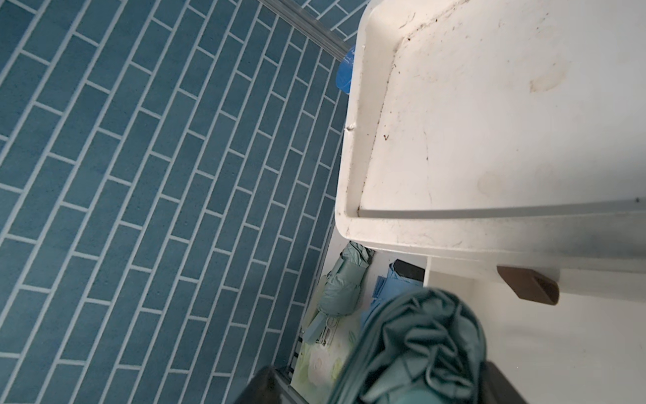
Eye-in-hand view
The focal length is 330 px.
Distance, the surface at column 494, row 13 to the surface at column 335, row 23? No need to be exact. 65 centimeters
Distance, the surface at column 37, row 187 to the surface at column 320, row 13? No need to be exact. 62 centimeters
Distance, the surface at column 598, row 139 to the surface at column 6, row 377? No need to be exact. 78 centimeters
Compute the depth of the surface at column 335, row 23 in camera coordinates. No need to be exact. 79 centimeters
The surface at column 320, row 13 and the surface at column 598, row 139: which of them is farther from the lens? the surface at column 320, row 13
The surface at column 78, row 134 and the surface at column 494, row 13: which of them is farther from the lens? the surface at column 78, row 134
